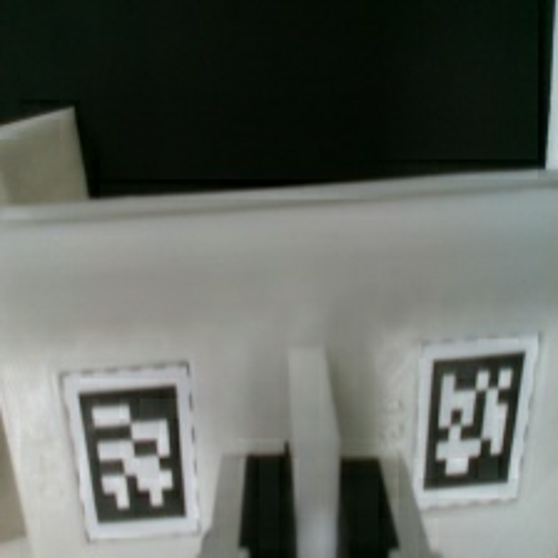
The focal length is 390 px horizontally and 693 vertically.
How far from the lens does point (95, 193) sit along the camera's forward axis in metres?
0.136

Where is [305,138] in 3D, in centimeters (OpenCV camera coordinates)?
(0.8, -2.7, 14.1)

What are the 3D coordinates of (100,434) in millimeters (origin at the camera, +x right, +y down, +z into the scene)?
(-38, 19, 83)

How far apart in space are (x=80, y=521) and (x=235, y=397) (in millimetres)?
39

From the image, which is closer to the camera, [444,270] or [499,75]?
[444,270]

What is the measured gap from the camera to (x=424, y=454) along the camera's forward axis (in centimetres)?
8.7

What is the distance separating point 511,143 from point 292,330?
11.5cm

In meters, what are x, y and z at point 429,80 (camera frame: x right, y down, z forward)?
(0.053, -0.039, 0.142)

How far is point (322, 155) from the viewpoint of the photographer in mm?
143

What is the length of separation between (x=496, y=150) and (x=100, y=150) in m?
0.143

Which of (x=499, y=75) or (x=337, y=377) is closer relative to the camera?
(x=337, y=377)

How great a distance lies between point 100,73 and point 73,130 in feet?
0.045

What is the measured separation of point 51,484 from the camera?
0.279 ft

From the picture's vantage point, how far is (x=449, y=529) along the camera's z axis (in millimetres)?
92

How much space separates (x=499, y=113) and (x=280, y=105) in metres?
0.082

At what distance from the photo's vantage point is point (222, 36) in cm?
13.2

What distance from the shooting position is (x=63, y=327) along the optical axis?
3.05 inches

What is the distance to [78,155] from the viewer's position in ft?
0.427

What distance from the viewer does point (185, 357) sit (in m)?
0.080

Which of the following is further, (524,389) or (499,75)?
(499,75)
